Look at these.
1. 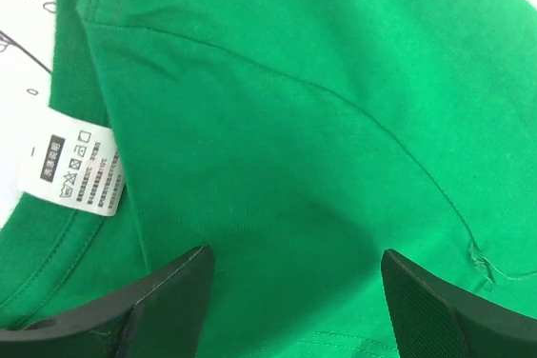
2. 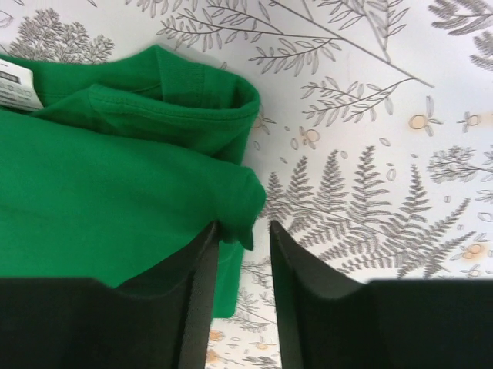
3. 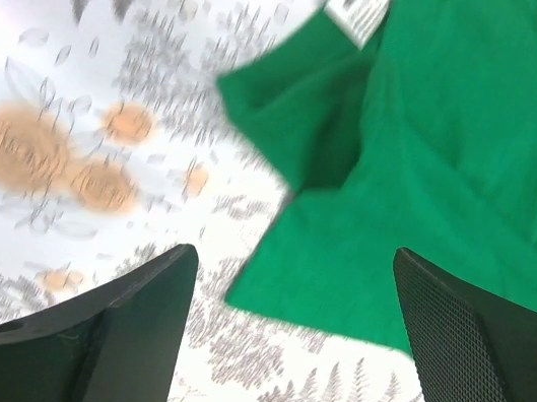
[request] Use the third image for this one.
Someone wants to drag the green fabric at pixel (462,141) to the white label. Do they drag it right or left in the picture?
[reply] left
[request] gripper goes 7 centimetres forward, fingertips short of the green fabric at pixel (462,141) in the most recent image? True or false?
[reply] true
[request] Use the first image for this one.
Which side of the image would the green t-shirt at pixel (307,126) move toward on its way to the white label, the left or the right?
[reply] left
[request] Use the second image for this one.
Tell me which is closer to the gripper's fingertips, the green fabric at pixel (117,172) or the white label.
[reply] the green fabric
